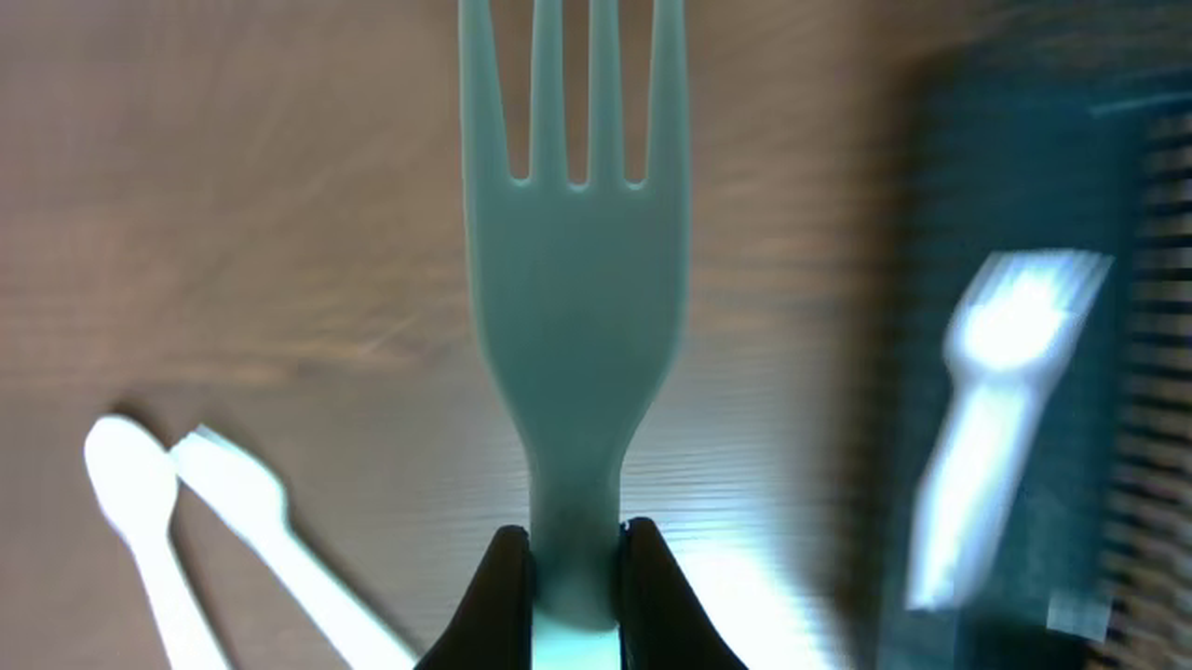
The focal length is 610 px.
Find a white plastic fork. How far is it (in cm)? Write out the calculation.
Pixel: (1029, 298)
Edges: (907, 604), (1047, 251)
Size in pixels = √((1047 − 907)² + (604 − 251)²) = 380 px
True size ≈ 16.5 cm
Distance from the camera = focal length × true size ÷ size in pixels = 610 × 16.5 ÷ 380 = 26.5 cm
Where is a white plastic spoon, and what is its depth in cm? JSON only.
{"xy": [131, 468], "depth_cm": 27.9}
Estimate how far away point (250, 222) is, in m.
0.26
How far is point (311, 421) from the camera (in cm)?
27.4
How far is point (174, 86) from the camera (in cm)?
25.8
